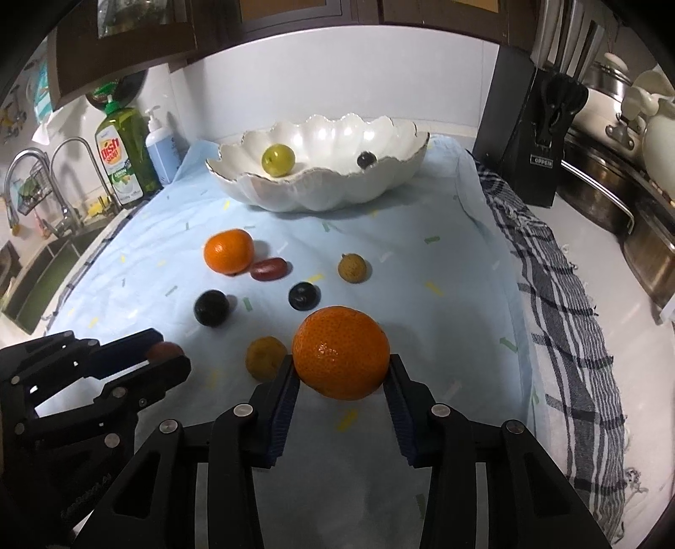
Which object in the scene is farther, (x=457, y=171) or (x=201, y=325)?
(x=457, y=171)

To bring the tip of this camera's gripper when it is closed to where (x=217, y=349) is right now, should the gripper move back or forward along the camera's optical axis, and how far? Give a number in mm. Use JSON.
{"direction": "forward", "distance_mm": 37}

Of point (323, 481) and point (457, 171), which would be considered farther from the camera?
point (457, 171)

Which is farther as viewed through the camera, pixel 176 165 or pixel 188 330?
pixel 176 165

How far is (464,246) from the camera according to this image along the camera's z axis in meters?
0.21

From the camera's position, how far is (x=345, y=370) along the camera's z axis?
0.10m

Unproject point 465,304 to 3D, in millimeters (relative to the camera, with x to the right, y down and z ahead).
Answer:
(89, 10, 171)

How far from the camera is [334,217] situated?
25.9cm

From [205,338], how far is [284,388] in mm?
113

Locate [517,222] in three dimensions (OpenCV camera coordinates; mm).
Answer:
(206, -80, 248)

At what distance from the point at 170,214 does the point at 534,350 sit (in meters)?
0.46

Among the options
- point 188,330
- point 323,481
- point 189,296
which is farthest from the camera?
point 189,296

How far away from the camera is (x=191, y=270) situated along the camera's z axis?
228mm

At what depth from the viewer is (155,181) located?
0.41 metres

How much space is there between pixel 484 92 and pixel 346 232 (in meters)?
0.40

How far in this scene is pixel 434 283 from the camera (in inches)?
7.39

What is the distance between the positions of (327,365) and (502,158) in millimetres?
367

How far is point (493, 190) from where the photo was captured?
298mm

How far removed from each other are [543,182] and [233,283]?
40.2 centimetres

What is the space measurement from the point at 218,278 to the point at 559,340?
29.2cm

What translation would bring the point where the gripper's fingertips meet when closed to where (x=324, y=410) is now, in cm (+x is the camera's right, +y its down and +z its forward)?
(-1.1, 3.1, 0.6)

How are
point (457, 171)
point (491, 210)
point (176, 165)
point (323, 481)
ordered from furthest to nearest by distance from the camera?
point (176, 165) → point (457, 171) → point (491, 210) → point (323, 481)

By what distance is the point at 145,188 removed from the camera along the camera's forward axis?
0.40m

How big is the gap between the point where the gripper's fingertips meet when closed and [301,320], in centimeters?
6.1

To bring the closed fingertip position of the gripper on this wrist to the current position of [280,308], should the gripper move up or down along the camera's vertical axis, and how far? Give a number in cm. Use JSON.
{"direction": "up", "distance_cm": 2.3}

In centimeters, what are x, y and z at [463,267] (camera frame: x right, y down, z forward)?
(9.9, -1.9, 19.3)

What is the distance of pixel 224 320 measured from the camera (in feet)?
0.60
